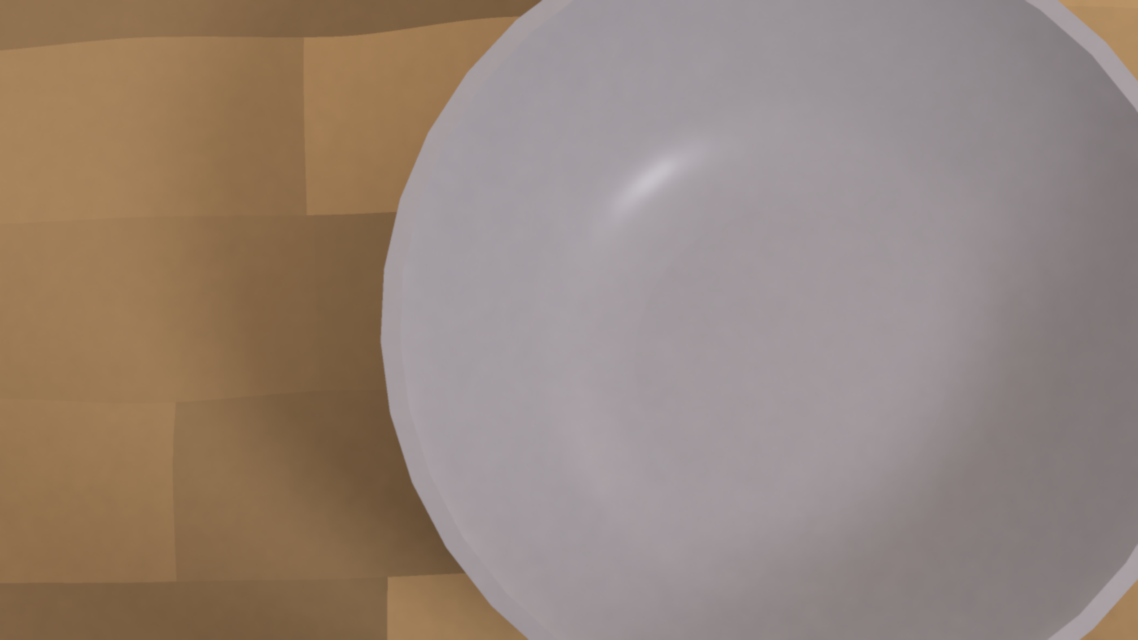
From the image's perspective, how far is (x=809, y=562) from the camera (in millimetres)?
779

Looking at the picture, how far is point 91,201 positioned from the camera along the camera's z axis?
79.5cm

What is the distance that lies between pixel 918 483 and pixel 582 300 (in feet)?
0.20

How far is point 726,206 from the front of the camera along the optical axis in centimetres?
79.0

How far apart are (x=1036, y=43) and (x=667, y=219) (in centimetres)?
6.9

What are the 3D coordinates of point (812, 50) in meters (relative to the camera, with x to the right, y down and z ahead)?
(0.039, -0.043, 0.781)

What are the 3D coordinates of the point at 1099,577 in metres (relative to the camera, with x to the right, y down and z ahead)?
(0.082, 0.040, 0.746)

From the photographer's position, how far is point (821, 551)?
780 mm

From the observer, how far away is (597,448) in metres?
0.78

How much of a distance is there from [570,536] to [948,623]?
0.202 ft

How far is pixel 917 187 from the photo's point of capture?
789 millimetres

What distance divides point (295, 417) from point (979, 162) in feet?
0.39

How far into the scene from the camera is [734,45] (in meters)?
0.78

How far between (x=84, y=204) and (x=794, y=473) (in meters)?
0.12

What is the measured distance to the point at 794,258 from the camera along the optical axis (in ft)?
2.59

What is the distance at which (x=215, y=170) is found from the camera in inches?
31.32

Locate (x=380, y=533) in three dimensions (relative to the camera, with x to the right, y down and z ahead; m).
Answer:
(-0.031, 0.035, 0.785)

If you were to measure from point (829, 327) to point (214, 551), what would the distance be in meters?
0.11
